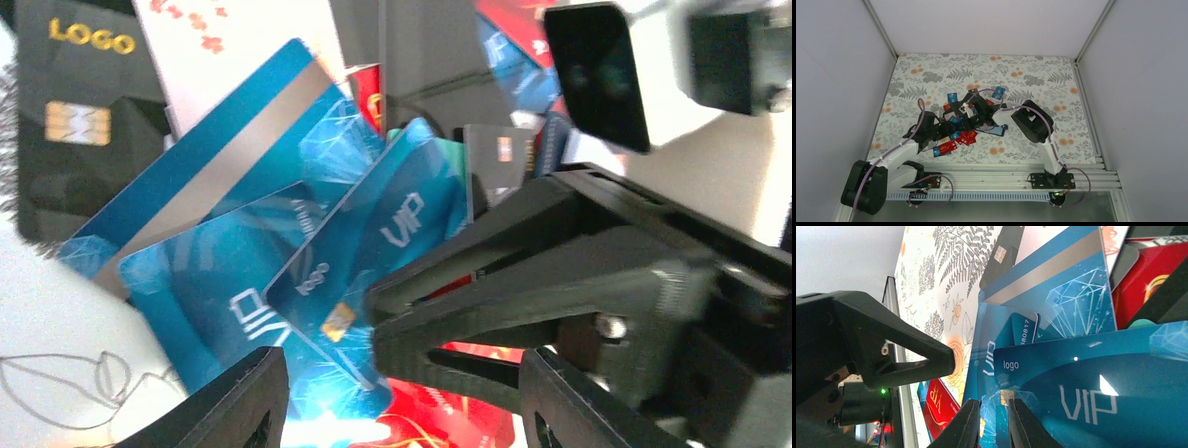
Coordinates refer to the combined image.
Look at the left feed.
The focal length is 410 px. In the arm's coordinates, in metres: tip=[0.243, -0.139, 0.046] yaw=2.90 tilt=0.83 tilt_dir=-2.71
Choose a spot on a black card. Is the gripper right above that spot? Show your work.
Black card: at (75, 93)
Where the gripper would land: (322, 338)
Offset right in the image ≈ -0.062 m
Offset up in the image ≈ 0.064 m
Image right, in the arm's axes = (cos(yaw), sin(yaw)) = (cos(2.90), sin(2.90)) = (-0.971, 0.239)
Image up, in the arm's axes = (-sin(yaw), cos(yaw)) = (-0.239, -0.971)
Move = offset right × image right + offset up × image up = -0.062 × (-0.971, 0.239) + 0.064 × (-0.239, -0.971) = (0.045, -0.077) m
Goal = tip + move = (0.243, -0.139) + (0.045, -0.077) = (0.288, -0.216) m
Length of the move = √(0.045² + (-0.077)²) = 0.089 m
Lined up (within 0.02 m)? 0.089 ≥ 0.02, so no
